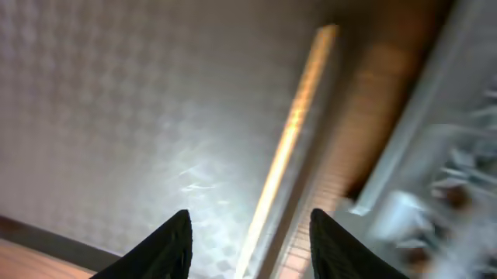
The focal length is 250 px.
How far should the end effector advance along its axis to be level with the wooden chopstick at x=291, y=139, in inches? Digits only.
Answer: 4.0
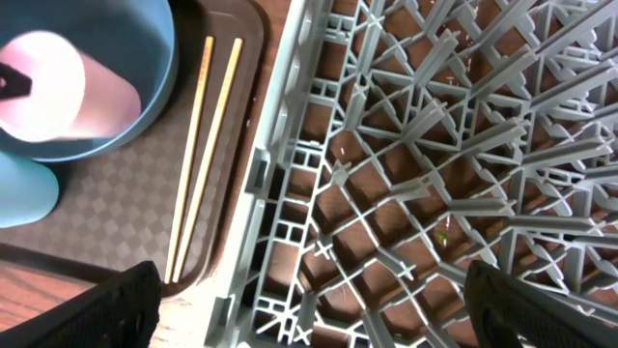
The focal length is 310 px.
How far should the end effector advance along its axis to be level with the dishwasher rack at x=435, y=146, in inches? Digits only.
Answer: 7.5
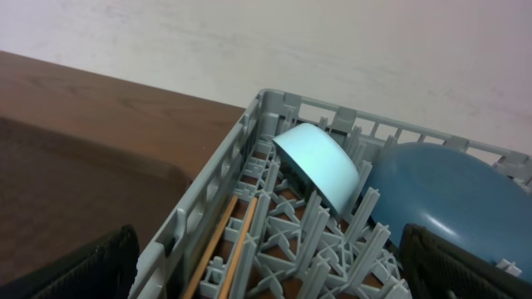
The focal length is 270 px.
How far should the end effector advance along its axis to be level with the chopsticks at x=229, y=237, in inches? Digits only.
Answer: 6.0
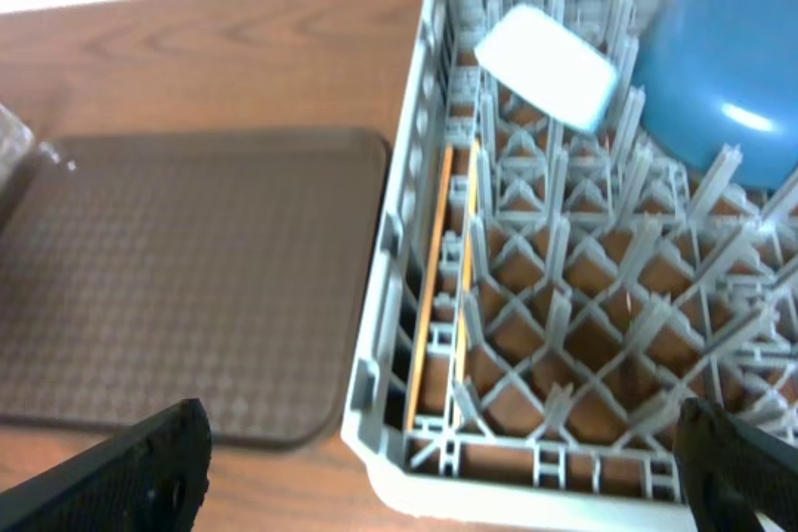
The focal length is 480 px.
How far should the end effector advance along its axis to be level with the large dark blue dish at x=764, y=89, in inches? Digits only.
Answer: 10.4
